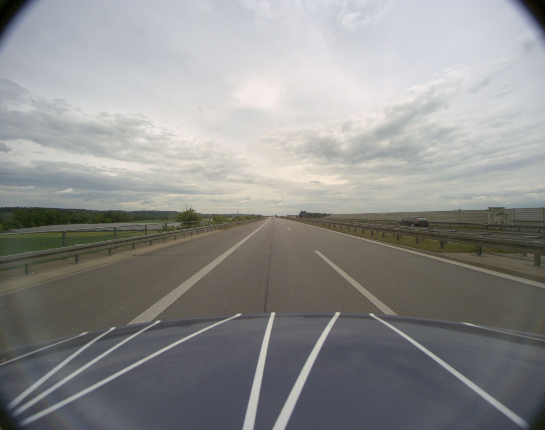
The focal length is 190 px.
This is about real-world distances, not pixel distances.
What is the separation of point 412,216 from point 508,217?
1388cm

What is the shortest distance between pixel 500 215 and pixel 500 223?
782 millimetres

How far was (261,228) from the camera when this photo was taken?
24.7 meters

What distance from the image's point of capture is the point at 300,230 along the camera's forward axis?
19693 millimetres

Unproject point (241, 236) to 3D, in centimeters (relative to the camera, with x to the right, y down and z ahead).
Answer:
(-274, 162, 1620)

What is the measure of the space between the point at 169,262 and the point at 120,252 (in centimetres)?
378

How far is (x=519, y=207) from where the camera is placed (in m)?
17.7

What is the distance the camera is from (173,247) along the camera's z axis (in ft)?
36.2

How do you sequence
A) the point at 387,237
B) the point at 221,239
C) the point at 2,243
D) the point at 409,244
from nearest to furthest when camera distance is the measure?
1. the point at 2,243
2. the point at 409,244
3. the point at 387,237
4. the point at 221,239

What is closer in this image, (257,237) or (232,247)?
(232,247)

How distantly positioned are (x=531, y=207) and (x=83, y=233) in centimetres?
3186

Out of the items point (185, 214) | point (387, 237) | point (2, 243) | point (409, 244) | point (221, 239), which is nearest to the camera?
point (2, 243)

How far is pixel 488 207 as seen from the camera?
20.3 m

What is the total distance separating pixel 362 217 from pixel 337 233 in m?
39.5

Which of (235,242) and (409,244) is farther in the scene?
(235,242)

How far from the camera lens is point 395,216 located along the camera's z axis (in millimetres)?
37135

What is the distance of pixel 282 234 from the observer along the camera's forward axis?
16.5 metres

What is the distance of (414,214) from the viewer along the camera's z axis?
105 ft

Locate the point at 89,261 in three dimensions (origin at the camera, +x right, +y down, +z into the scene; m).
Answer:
(-7.09, 1.73, 7.39)

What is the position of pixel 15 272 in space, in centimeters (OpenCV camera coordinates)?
(-649, 139, 480)

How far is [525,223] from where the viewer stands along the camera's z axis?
56.9 ft

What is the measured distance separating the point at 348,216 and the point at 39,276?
207 feet

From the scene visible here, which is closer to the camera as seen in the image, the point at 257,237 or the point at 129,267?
the point at 129,267
